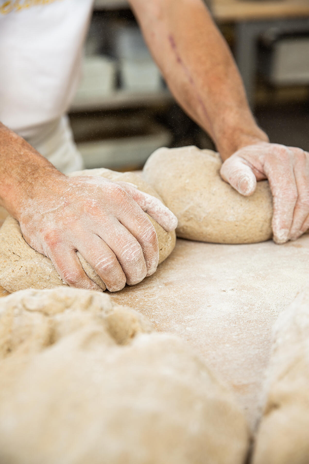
the spot at pixel x=190, y=303 range from camera ... 0.756m
the raw bread dough at x=208, y=197 depth from viewpoint ... 0.887m
distance camera to the spot at pixel x=130, y=300 ... 0.769m
viewer distance to the spot at pixel x=297, y=162 ... 0.877m
